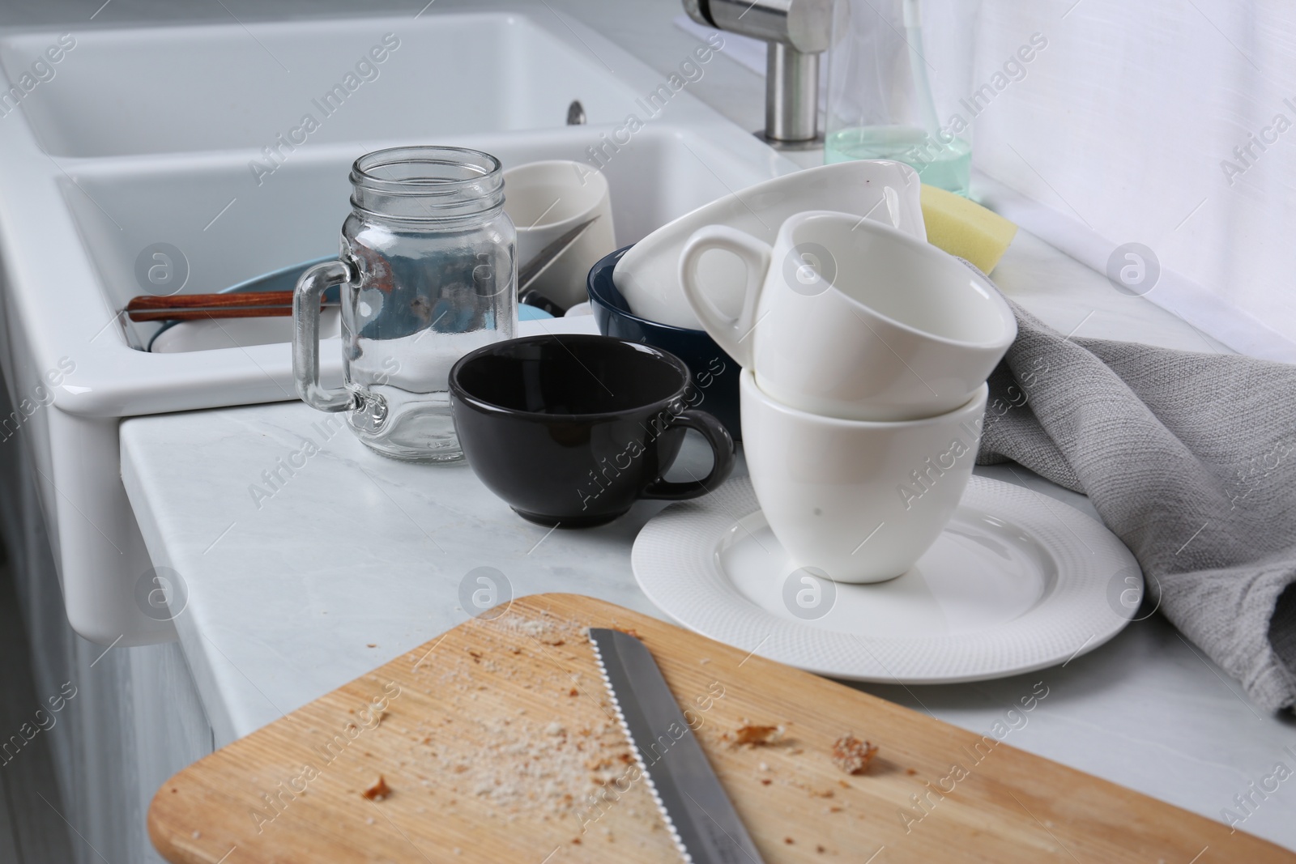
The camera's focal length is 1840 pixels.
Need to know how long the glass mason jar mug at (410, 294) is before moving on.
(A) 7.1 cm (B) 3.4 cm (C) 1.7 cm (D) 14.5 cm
(D) 14.5 cm
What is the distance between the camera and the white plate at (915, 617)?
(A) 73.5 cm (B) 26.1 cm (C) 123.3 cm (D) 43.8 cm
(A) 73.5 cm
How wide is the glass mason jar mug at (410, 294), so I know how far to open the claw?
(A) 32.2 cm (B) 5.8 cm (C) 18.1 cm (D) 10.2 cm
(D) 10.2 cm
